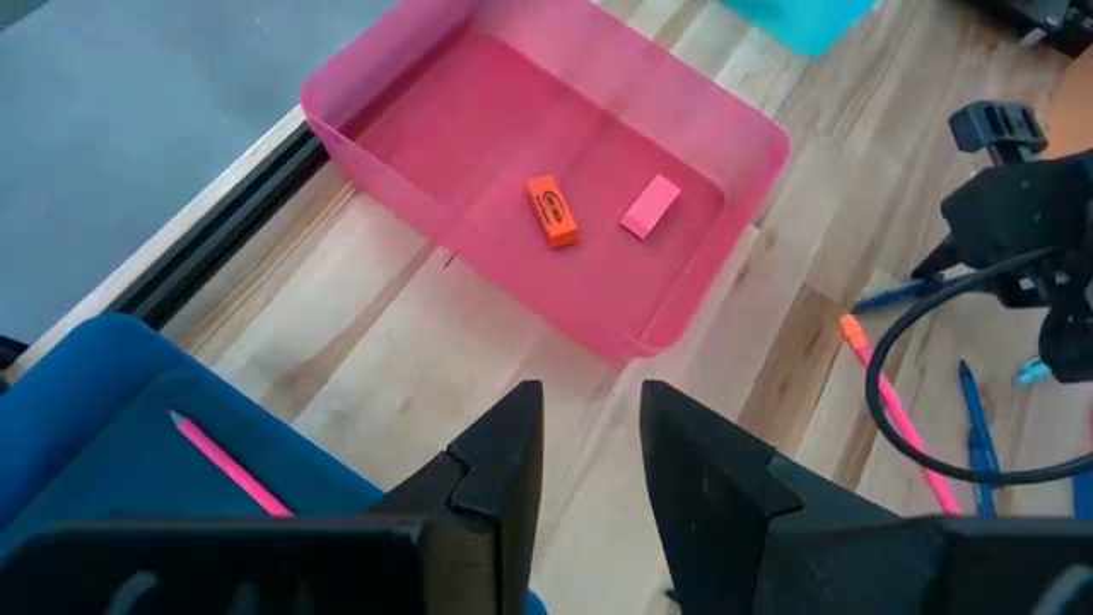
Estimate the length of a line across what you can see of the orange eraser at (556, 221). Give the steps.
Physical size ≈ 5.1 cm
Edges: (539, 179), (567, 247)
Apparent size = sqrt((567 - 539)^2 + (247 - 179)^2) = 74 px
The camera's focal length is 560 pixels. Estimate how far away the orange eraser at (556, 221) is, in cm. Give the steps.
Depth = focal length * physical size / apparent size = 560 * 5.1 / 74 = 38.6 cm
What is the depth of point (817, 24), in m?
0.451
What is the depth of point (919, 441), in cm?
36.8
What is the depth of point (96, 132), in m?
1.268
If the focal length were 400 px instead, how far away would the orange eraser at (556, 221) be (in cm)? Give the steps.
Depth = focal length * physical size / apparent size = 400 * 5.1 / 74 = 27.6 cm
